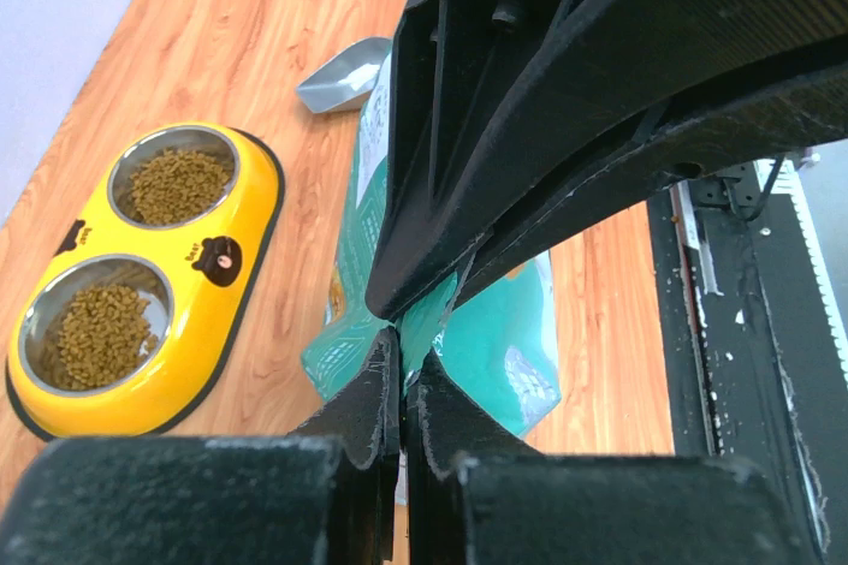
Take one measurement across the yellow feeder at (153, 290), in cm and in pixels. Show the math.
Physical size ≈ 19.5 cm
Opposite edges: (65, 238), (232, 337)
Apparent size = √((232 − 65)² + (337 − 238)²) = 194 px
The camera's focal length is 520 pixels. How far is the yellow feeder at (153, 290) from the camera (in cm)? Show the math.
Distance = focal length × physical size ÷ apparent size = 520 × 19.5 ÷ 194 = 52.3 cm
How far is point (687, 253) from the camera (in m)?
0.530
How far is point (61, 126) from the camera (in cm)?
64.3
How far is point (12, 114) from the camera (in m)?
0.577
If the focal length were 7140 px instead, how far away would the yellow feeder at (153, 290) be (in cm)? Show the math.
Distance = focal length × physical size ÷ apparent size = 7140 × 19.5 ÷ 194 = 717.7 cm
